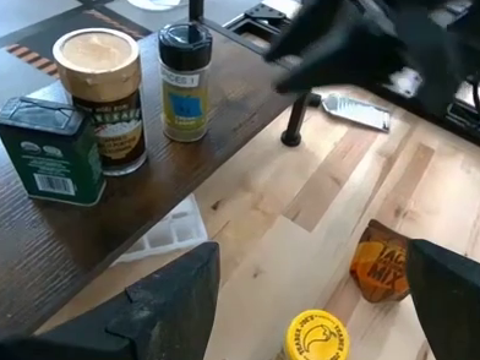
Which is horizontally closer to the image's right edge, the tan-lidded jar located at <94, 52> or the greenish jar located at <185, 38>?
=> the greenish jar
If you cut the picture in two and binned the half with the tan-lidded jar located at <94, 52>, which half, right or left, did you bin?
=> left
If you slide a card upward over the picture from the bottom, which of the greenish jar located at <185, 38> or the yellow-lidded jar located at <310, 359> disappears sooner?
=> the yellow-lidded jar
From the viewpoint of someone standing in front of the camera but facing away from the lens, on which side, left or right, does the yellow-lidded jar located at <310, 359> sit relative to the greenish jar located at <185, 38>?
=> right
